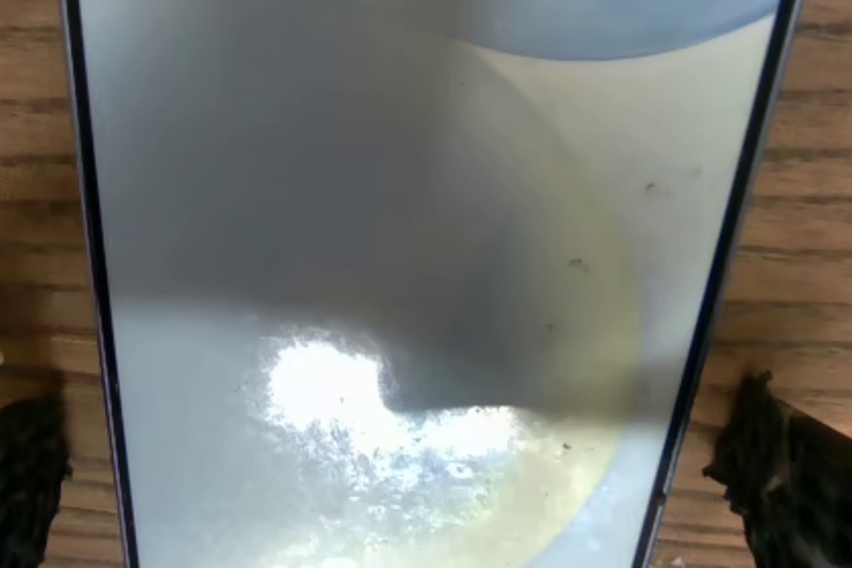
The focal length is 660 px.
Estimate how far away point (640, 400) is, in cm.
9.1
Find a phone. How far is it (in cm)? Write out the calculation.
Position in the image: (414, 244)
Edges: (86, 202), (743, 202)
Span in pixels = 743 - 86 = 657 px
Real span ≈ 8.2 cm
Distance = focal length × real span / span in pixels = 660 × 8.2 / 657 = 8.2 cm
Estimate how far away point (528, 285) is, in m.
0.084
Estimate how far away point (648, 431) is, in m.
0.093
